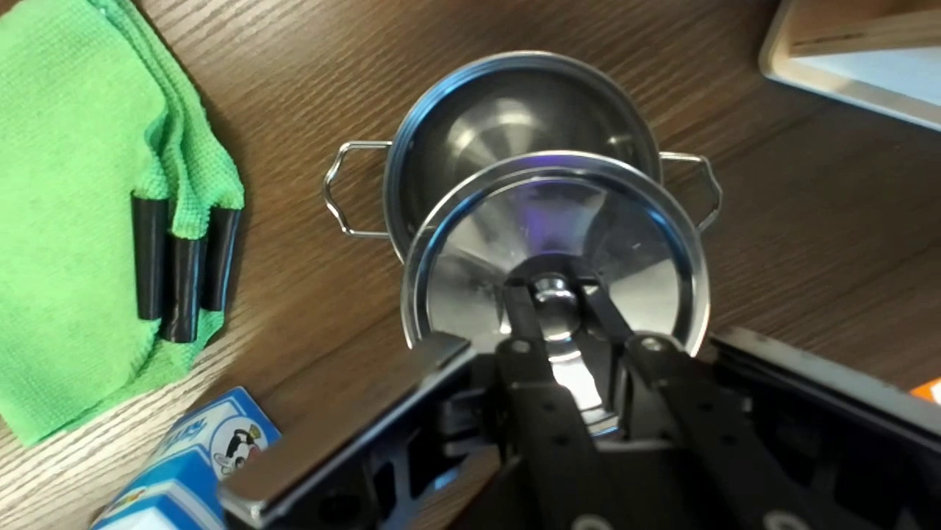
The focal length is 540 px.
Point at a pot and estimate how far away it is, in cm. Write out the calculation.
Pixel: (507, 118)
Edges: (329, 168), (653, 136)
Size in pixels = √((653 − 329)² + (168 − 136)²) = 326 px
True size ≈ 12.9 cm
Depth = focal length × true size / size in pixels = 540 × 12.9 / 326 = 21.4 cm
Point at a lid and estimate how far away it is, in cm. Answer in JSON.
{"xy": [544, 214], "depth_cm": 17.6}
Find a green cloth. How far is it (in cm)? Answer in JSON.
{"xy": [67, 206], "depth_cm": 22.3}
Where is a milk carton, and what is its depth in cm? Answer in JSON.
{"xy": [184, 464], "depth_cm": 21.2}
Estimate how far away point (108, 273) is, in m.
0.234
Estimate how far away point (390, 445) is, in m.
0.101
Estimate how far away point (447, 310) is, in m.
0.189
